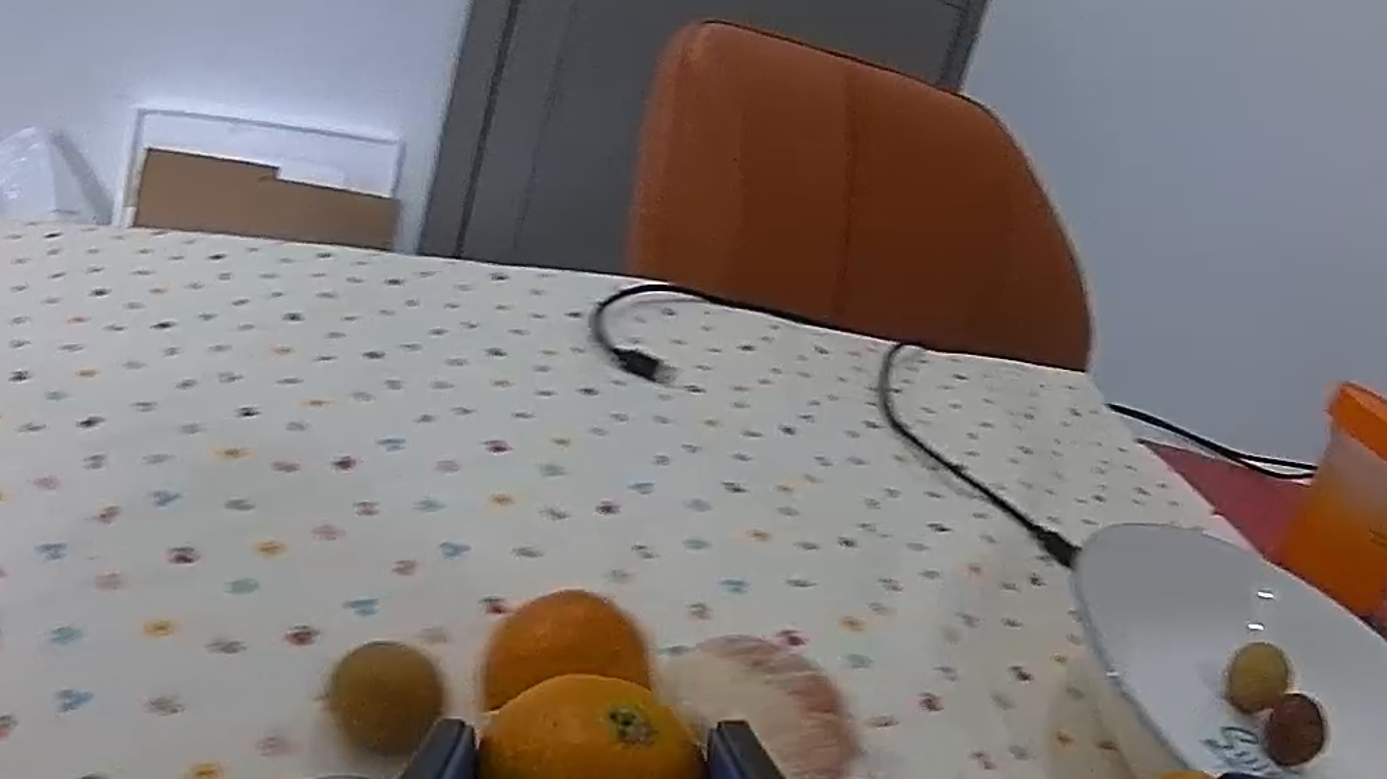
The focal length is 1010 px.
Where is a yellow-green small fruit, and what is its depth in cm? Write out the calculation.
Location: (385, 691)
Opposite edges: (348, 740), (420, 652)
Apparent span = sqrt((420 - 348)**2 + (740 - 652)**2) = 114 px
Physical span ~ 2.6 cm
Distance from the camera = focal length * physical span / apparent span = 1010 * 2.6 / 114 = 23.0 cm
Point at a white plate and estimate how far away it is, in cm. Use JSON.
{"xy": [1168, 600], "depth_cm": 34.4}
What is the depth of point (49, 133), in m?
1.463
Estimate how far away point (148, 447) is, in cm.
30.4
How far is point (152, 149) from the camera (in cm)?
147.5
